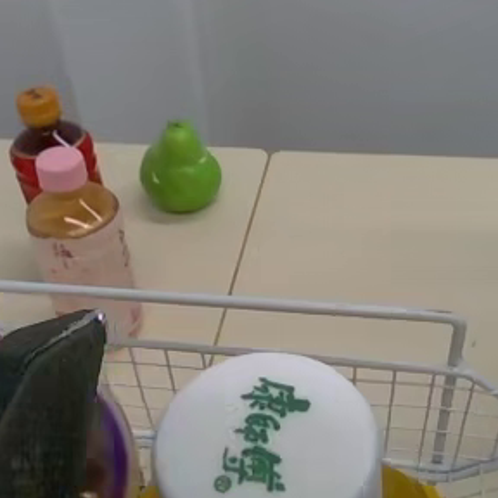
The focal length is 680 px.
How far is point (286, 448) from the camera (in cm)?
8.7
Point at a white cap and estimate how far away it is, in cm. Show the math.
Location: (267, 450)
Opposite edges: (156, 483), (379, 483)
Span in pixels = 379 - 156 = 223 px
Actual span ≈ 2.8 cm
Depth = focal length · actual span / span in pixels = 680 · 2.8 / 223 = 8.5 cm
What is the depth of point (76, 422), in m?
0.091
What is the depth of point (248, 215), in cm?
61.7
